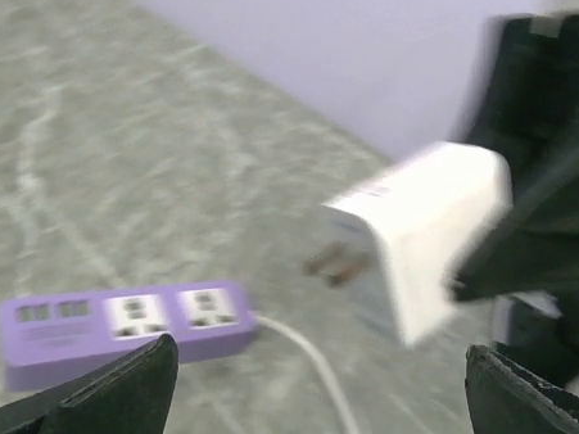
[request] Coming at the plug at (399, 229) from the same side as the purple power strip: is that the left or right in the camera image?
[reply] left
[request] From the camera's view, which side of the purple power strip should you push, right or left, to slide it away from the plug?
[reply] right
[request] Treated as a south-up map, would the purple power strip lie to the north of the plug?
[reply] yes
